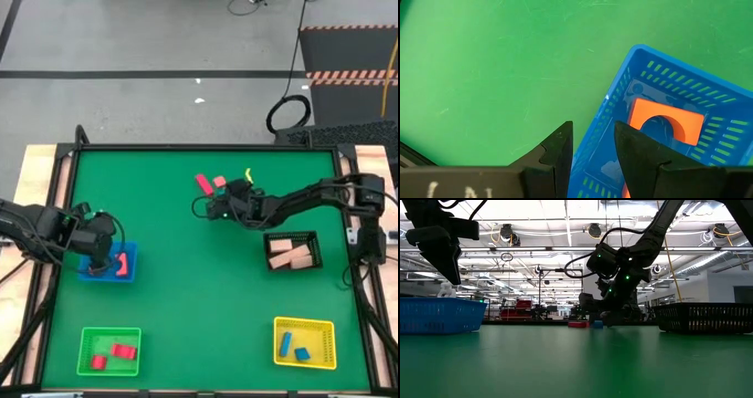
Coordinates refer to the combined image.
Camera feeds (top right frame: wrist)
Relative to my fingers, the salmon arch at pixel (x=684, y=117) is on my right.
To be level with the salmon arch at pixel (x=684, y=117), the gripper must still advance 4.6 cm.
